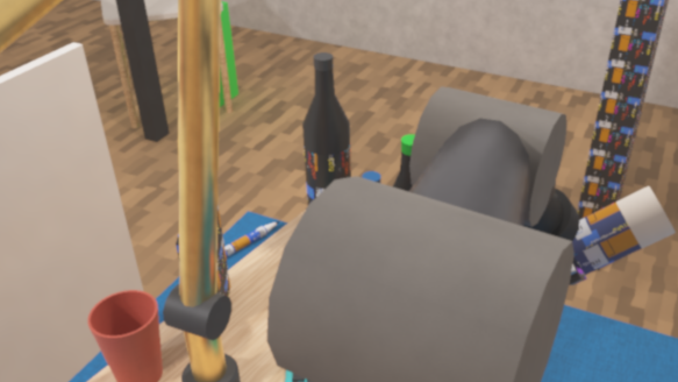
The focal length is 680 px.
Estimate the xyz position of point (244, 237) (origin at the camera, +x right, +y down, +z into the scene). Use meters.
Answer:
(-0.154, 0.076, 1.142)

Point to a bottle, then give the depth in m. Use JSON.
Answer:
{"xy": [325, 132], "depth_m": 1.066}

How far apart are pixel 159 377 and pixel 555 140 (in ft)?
1.99

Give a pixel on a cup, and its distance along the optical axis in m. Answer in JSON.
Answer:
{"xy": [134, 348], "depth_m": 0.850}

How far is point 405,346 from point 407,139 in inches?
27.29

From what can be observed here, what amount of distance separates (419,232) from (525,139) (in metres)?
0.30

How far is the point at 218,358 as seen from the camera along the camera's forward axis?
85.1 cm

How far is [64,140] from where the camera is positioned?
4.075 feet

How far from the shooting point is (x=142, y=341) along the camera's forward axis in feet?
2.79

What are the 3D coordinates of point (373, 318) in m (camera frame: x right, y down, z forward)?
(0.015, 0.055, 0.294)

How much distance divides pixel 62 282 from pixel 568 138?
1998 millimetres

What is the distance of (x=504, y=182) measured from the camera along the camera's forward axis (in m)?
0.44

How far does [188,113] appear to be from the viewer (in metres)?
0.71

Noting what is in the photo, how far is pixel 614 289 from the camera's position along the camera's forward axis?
1946mm

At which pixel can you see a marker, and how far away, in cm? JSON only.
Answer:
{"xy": [248, 239], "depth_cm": 114.1}

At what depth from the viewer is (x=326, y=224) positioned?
1.040 ft

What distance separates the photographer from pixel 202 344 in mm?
826
